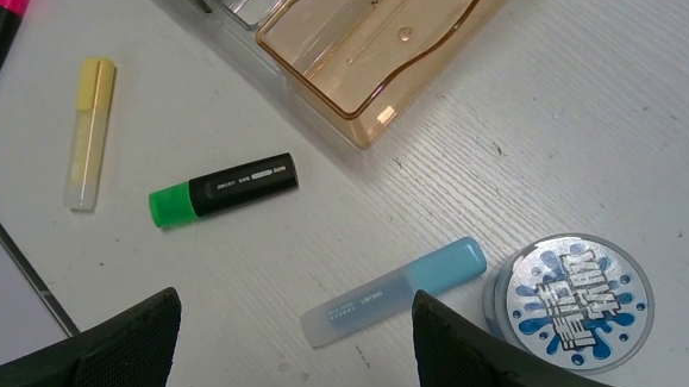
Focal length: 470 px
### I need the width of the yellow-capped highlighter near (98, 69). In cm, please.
~2.3 centimeters.

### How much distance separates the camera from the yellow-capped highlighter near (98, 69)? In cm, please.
~35.1 centimeters.

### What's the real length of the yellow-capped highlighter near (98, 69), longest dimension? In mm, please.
~118 millimeters.

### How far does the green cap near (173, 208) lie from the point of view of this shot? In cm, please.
~32.0 centimeters.

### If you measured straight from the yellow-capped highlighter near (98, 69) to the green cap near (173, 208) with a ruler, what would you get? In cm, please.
~13.1 centimeters.

